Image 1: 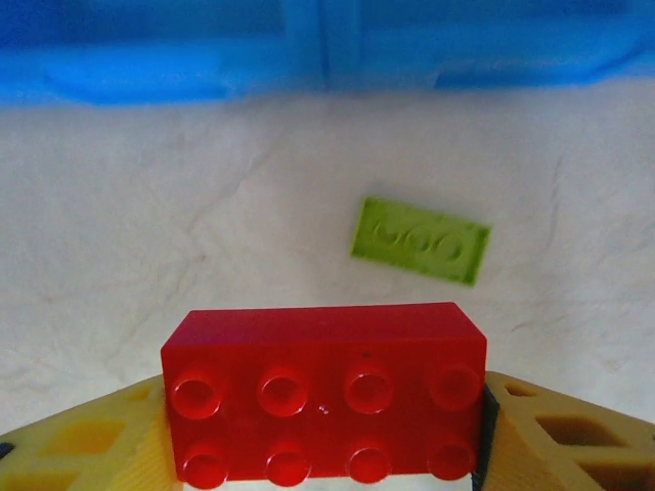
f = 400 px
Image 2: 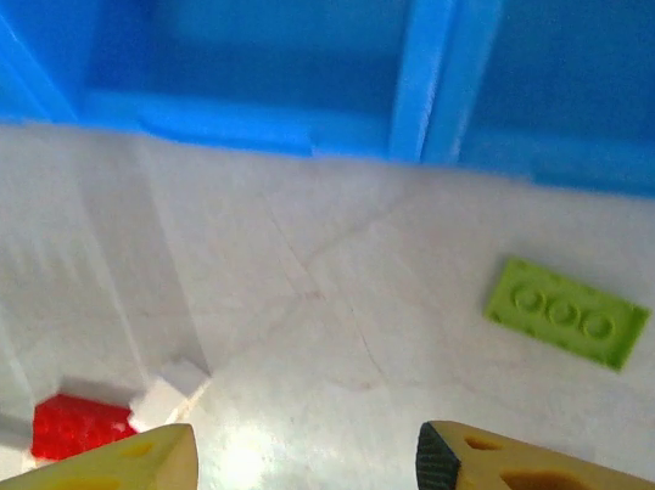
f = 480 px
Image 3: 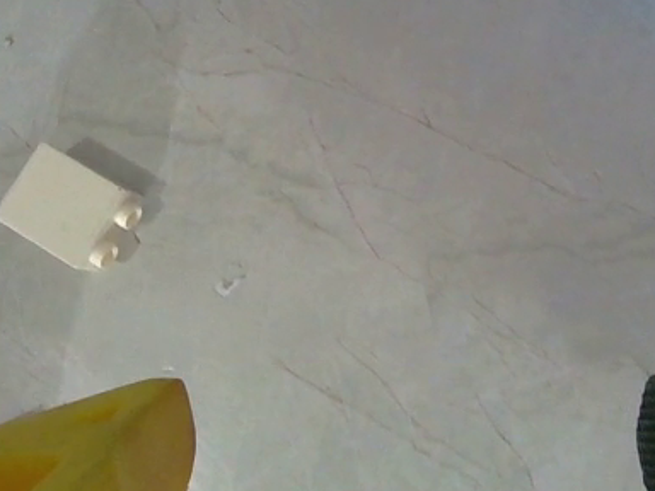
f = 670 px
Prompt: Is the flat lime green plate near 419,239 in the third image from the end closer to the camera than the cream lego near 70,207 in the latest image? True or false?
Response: true

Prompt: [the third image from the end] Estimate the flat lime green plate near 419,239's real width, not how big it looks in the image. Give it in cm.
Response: 3.2 centimeters

